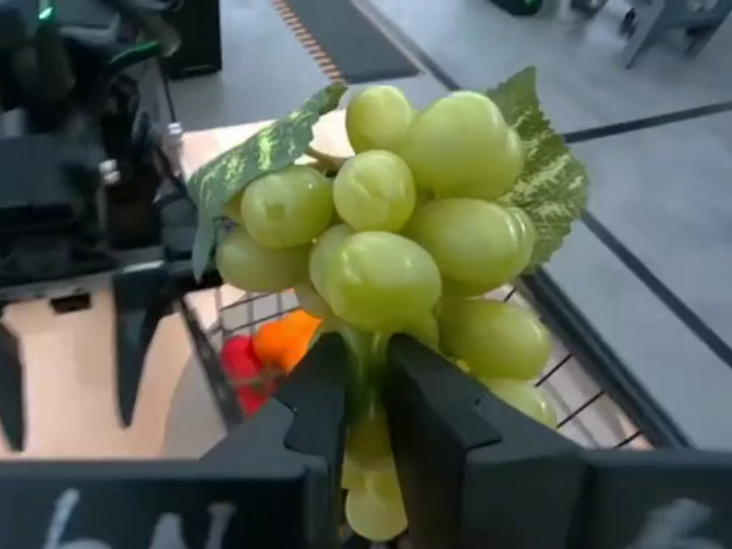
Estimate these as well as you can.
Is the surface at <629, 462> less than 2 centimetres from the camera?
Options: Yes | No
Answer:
No
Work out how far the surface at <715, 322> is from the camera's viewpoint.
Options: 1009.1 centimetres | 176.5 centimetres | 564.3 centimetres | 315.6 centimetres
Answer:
176.5 centimetres
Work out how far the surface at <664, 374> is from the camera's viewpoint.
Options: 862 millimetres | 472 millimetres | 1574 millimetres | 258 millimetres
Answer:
1574 millimetres
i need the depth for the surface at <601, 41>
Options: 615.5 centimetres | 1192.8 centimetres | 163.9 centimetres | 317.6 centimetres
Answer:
317.6 centimetres
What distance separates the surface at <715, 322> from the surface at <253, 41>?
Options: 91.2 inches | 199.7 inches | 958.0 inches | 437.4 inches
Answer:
91.2 inches
